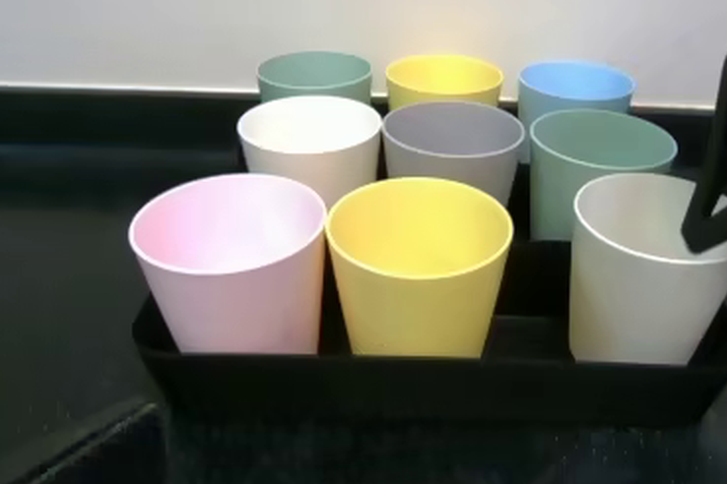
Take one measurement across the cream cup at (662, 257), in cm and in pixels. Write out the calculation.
Actual span: about 8.4 cm
Edge pixels: (657, 362), (667, 176)
Apparent span = sqrt((667 - 657)^2 + (362 - 176)^2) = 186 px
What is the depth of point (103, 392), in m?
0.29
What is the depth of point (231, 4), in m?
0.44
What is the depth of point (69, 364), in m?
0.30
